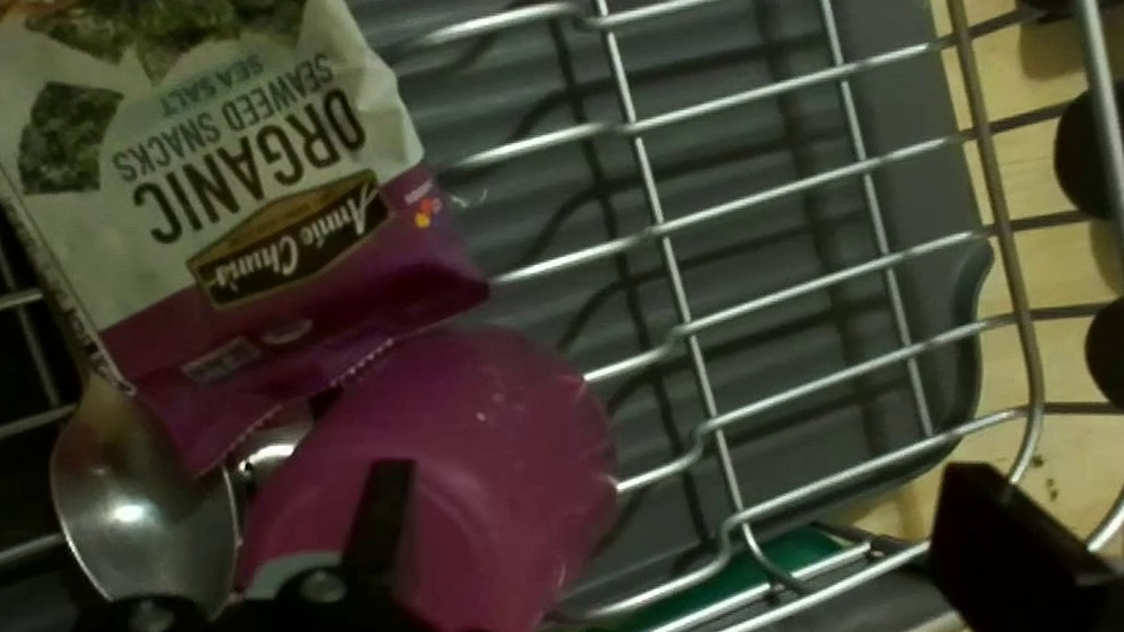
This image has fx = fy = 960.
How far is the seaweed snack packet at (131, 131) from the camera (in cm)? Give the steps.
Actual size ≈ 8.3 cm
Endpoints: (4, 204), (347, 10)
Apparent size = sqrt((347 - 4)^2 + (204 - 10)^2) = 394 px
Depth = focal length * actual size / apparent size = 960 * 8.3 / 394 = 20.2 cm
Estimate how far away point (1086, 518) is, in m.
0.404
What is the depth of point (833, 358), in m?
0.333
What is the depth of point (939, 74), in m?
0.336
